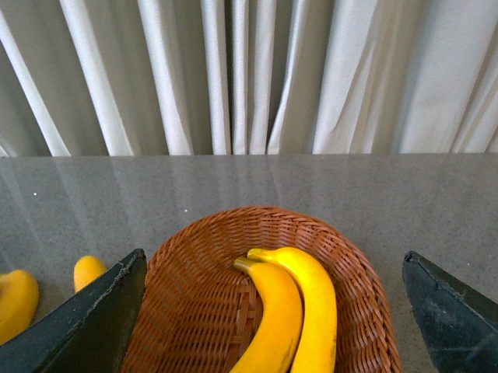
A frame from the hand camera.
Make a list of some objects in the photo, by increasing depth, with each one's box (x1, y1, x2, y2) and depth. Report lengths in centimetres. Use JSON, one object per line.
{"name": "yellow banana", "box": [247, 247, 337, 373], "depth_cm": 25.0}
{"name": "yellow banana", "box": [231, 257, 303, 373], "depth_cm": 25.2}
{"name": "brown wicker basket", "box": [122, 207, 402, 372], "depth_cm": 33.4}
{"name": "yellow banana", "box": [0, 270, 39, 345], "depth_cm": 34.3}
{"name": "yellow banana", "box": [74, 256, 107, 292], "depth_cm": 36.5}
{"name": "white curtain", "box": [0, 0, 498, 156], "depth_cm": 62.8}

